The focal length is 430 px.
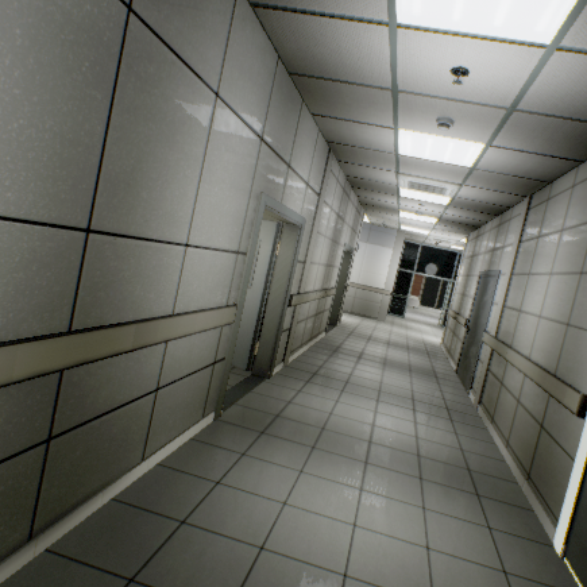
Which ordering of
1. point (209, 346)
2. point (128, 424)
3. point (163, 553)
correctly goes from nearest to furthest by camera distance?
point (163, 553), point (128, 424), point (209, 346)

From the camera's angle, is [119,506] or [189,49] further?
[119,506]

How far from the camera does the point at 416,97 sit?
373 centimetres

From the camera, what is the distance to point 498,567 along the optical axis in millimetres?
2721

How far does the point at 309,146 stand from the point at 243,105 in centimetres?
207

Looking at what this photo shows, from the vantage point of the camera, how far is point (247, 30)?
305 centimetres

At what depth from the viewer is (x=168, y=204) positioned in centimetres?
263

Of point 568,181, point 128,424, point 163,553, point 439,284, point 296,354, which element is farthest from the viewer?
point 439,284

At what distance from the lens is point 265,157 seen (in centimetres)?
393

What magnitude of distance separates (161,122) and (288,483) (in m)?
2.62

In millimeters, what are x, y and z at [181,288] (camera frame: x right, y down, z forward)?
(-747, -40, 3032)

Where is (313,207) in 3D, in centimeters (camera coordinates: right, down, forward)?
(31, -124, 615)

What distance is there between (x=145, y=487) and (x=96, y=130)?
7.26 ft

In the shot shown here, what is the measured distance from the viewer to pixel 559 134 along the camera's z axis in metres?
3.69

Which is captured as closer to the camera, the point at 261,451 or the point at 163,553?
the point at 163,553

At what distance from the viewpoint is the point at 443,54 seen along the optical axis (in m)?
2.92

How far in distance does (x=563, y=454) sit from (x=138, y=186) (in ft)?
11.9

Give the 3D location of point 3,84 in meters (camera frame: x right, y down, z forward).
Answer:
(-0.96, -0.70, 1.54)

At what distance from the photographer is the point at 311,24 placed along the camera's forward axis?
3007 mm

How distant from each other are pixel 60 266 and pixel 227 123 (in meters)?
1.66

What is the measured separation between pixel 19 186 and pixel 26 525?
1.57 meters

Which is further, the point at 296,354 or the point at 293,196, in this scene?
the point at 296,354

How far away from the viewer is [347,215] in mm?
9256
